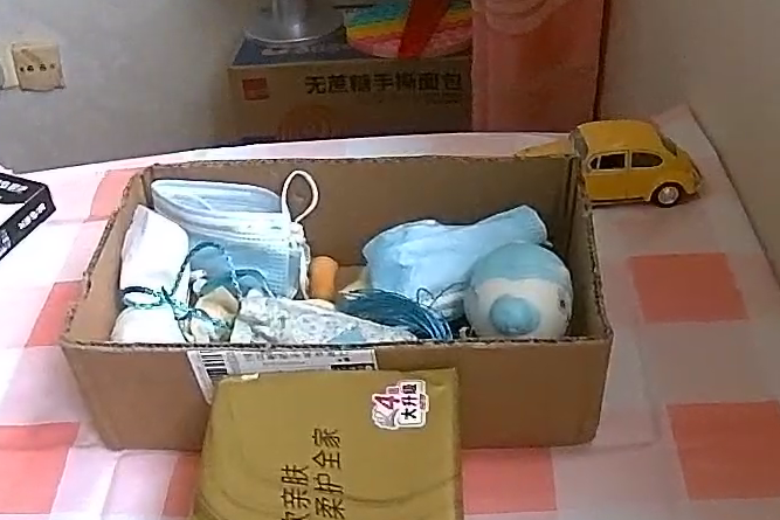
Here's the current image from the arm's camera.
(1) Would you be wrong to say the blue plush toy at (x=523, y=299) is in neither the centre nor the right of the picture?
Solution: yes
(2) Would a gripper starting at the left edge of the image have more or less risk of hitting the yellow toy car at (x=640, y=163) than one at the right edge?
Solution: less
